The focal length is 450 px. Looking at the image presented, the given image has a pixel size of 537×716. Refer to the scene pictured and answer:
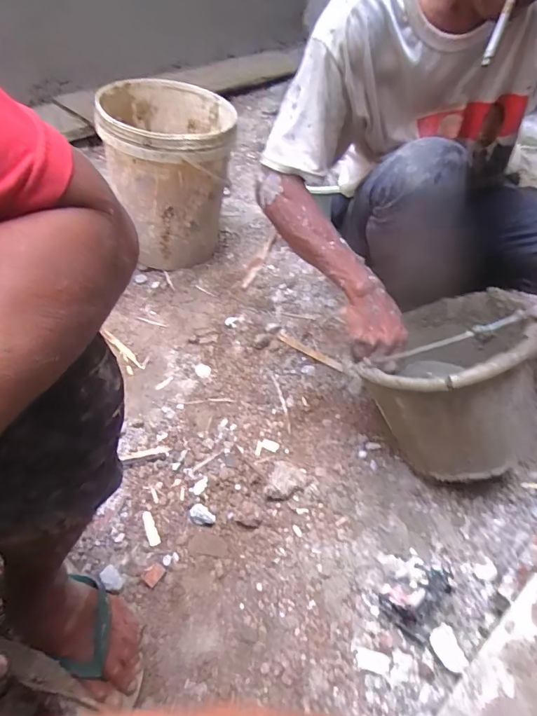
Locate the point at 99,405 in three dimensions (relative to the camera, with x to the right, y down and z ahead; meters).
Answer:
(-0.125, 0.035, 0.332)

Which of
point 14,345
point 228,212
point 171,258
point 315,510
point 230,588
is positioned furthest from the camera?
point 228,212

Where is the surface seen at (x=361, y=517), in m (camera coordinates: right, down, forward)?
(0.147, 0.253, 0.713)

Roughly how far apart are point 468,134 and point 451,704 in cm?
81.4

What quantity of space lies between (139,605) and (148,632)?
0.039m

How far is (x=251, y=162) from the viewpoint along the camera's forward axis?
1655 millimetres

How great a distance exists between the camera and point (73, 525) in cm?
43.6

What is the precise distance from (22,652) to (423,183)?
71.0 cm

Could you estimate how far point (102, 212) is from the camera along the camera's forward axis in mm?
293

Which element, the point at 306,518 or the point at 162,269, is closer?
the point at 306,518

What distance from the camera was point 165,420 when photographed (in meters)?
0.864

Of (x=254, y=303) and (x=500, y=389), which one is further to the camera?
(x=254, y=303)

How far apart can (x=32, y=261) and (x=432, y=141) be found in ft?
1.920

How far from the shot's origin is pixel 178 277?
1177 mm

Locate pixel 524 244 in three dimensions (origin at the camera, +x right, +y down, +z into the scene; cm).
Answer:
(44.5, -19.8, 78.1)

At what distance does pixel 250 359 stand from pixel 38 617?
579mm

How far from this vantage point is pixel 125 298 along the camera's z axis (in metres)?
1.133

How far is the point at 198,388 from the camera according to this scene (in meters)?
0.915

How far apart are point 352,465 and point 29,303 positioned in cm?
63.4

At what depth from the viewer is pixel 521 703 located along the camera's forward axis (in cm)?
48.5

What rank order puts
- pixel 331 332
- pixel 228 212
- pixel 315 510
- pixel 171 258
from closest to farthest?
pixel 315 510 → pixel 331 332 → pixel 171 258 → pixel 228 212

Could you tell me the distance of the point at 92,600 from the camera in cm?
60.7

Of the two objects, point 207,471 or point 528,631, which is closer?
point 528,631
